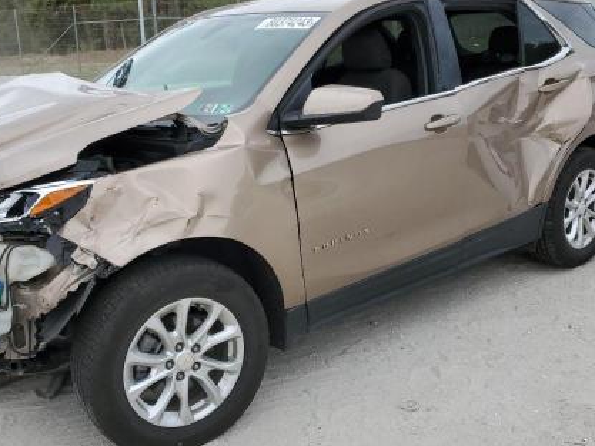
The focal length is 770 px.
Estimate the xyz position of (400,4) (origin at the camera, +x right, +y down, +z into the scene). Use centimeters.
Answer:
(52, -111, 395)

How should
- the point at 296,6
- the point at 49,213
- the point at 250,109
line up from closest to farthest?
the point at 49,213, the point at 250,109, the point at 296,6

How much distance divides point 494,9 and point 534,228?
133 cm

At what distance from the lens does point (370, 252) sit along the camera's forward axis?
12.0 feet

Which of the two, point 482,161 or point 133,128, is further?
point 482,161

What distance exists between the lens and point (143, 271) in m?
2.90

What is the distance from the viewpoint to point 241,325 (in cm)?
319

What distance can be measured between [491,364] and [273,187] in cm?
152

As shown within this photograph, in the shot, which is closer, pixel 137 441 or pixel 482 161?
pixel 137 441

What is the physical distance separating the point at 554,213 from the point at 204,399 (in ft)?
8.62

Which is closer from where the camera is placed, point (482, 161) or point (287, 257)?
point (287, 257)

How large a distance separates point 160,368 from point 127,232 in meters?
0.59

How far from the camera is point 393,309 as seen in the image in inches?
180

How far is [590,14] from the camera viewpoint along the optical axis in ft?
17.4

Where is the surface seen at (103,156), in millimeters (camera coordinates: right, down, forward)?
(-766, -265, 2994)

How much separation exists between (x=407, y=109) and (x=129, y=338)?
1815 millimetres

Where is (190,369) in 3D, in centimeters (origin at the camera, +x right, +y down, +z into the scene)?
(-43, 59, 309)

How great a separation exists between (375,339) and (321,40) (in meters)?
1.63

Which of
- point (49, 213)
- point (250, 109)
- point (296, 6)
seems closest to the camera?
point (49, 213)

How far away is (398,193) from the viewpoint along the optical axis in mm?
3728

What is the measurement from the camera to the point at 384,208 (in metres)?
3.67

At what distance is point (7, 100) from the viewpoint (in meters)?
3.32

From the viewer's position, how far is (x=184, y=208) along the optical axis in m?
2.93
